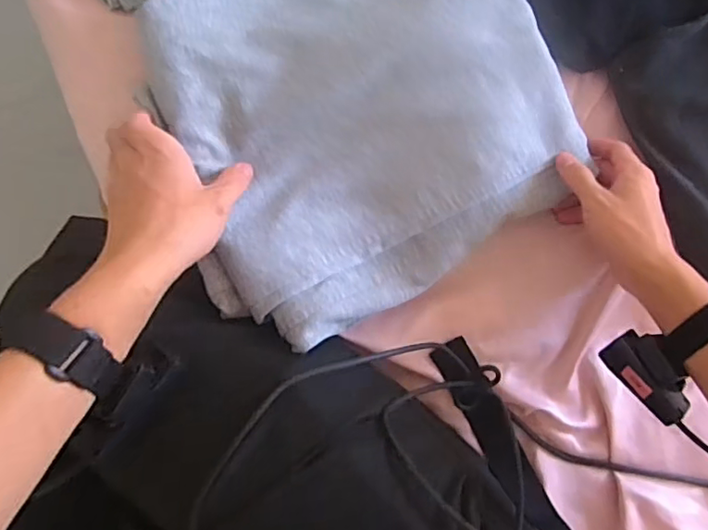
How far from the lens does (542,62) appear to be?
0.448 meters

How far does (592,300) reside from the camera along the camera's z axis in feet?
1.595

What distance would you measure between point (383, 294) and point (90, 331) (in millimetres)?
202

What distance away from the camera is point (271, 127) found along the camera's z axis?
462mm

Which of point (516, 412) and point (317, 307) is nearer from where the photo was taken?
point (317, 307)

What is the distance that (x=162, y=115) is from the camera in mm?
457

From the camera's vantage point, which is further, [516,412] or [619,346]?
[516,412]

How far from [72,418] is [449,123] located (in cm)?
31.4

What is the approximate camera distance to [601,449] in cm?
49.4

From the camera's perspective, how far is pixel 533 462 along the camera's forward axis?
0.499 m

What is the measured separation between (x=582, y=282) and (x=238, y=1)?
15.05 inches

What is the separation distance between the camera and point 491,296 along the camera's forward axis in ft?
1.639

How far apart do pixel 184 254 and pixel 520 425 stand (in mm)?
314

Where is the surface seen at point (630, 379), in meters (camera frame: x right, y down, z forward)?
(0.209, 0.087, 0.408)

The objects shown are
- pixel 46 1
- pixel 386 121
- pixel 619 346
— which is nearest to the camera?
pixel 619 346

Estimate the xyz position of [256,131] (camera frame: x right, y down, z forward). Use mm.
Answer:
(-75, -109, 462)

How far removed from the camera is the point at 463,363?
0.483 m

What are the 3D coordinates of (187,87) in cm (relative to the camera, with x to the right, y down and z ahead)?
(-12.5, -13.8, 44.6)

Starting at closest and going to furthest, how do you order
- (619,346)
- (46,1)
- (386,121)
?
(619,346) < (386,121) < (46,1)

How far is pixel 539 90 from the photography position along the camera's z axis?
1.468 feet

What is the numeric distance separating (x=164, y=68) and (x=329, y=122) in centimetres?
12.8

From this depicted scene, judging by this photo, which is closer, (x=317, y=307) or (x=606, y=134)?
(x=317, y=307)

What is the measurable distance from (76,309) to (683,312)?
1.287 feet
